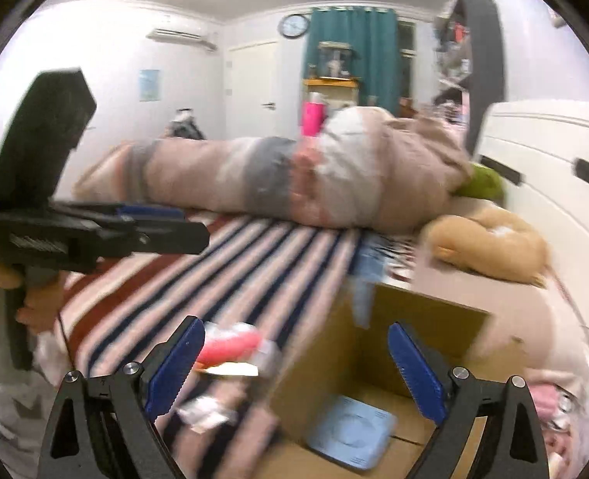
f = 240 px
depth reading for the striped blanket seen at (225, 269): 0.513 m.
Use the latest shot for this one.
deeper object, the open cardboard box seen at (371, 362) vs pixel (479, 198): Pixel (479, 198).
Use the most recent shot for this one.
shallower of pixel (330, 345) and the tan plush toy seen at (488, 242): Pixel (330, 345).
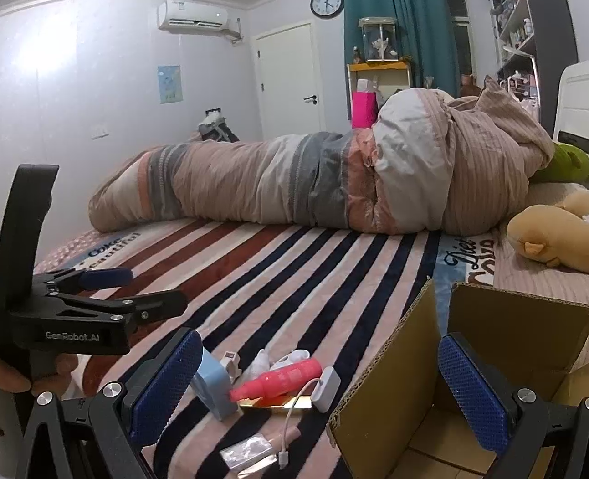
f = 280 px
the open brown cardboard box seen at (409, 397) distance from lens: 0.182 m.
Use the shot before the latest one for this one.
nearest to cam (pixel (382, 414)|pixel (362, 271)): Pixel (382, 414).
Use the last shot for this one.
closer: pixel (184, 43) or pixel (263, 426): Pixel (263, 426).
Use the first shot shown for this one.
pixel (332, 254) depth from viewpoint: 0.581 m.
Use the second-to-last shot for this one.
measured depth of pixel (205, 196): 0.718 m.
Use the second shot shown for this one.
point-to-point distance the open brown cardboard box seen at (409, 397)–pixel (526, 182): 0.545 m.
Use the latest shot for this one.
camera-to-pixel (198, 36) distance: 2.391 m.
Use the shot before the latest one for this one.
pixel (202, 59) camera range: 2.401 m.
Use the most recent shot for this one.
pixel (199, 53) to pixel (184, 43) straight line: 0.230 m.
